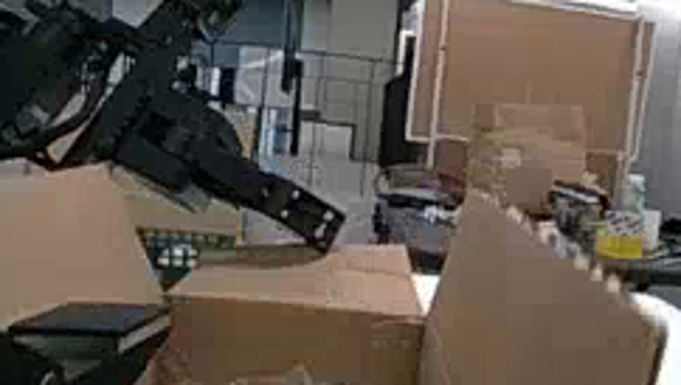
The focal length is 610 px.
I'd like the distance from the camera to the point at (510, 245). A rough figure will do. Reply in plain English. The point at (510, 245) has a depth from the camera of 236 mm.
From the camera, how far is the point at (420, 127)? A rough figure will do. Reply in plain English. The distance from the camera to the point at (420, 127) is 3440 mm.
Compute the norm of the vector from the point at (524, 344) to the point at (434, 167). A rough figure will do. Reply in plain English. The distance separating the point at (524, 344) and the point at (434, 167) is roughly 3310 mm.
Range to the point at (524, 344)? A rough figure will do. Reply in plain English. The camera sees the point at (524, 344) at a depth of 195 mm.
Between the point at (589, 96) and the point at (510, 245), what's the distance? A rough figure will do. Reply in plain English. The distance of the point at (589, 96) from the point at (510, 245) is about 3548 mm.
